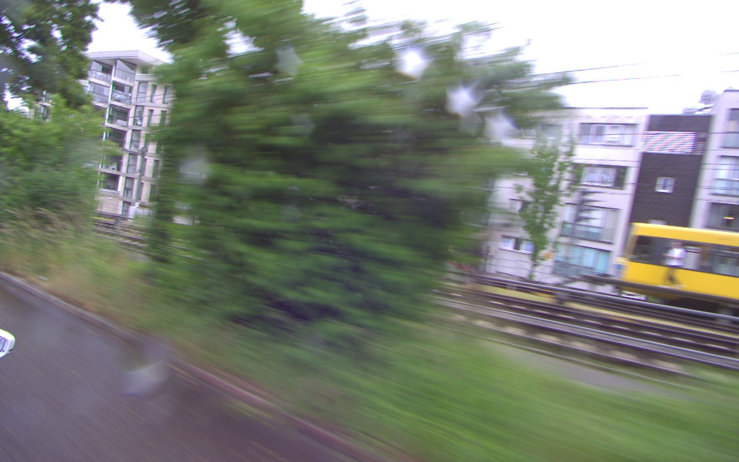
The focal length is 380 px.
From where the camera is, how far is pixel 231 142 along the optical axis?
4.05m

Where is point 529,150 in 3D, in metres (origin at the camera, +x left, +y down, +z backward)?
(-1.17, -0.65, -2.81)

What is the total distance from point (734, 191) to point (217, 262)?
29.3m

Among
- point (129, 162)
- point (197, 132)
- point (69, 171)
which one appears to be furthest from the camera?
point (129, 162)

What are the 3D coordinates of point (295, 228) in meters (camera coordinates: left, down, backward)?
(0.74, -0.12, -3.71)

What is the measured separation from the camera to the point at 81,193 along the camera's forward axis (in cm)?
756

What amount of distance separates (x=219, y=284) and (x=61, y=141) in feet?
25.6

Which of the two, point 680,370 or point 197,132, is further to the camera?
point 680,370

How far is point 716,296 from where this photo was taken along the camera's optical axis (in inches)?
569

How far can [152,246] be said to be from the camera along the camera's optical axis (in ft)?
19.0

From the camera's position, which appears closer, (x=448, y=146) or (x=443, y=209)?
(x=448, y=146)

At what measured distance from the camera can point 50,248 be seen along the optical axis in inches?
268

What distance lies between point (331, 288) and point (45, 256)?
6282 mm

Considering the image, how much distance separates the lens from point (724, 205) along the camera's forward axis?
2257cm

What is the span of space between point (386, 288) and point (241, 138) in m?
1.87

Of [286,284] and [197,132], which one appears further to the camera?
[197,132]

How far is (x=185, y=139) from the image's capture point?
4.17 m

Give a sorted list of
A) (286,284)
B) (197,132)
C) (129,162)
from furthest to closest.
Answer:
(129,162) → (197,132) → (286,284)

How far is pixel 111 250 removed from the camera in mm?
7901

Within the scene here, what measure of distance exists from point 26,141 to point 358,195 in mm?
7504

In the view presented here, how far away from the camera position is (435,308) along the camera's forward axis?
13.8ft

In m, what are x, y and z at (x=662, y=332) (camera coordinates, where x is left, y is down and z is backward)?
(-7.57, 2.27, -9.87)

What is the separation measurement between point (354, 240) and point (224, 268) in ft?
6.16
